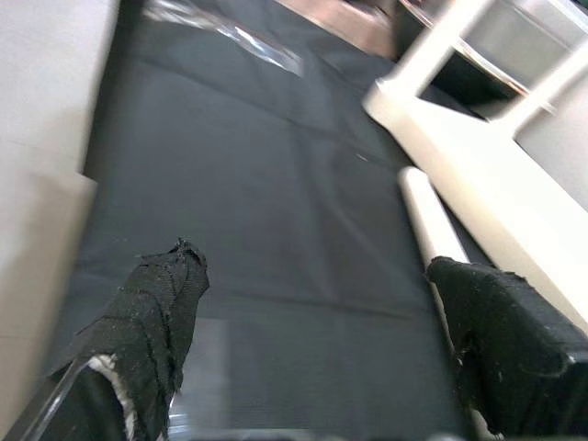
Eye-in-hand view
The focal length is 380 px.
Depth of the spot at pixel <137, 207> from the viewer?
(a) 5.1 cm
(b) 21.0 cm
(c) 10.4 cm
b
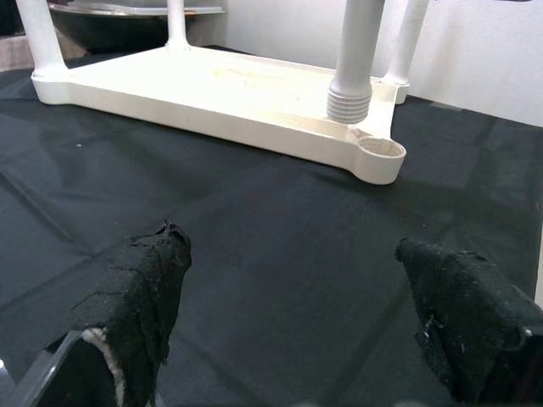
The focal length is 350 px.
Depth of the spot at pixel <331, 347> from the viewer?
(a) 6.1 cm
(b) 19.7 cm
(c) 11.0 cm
b
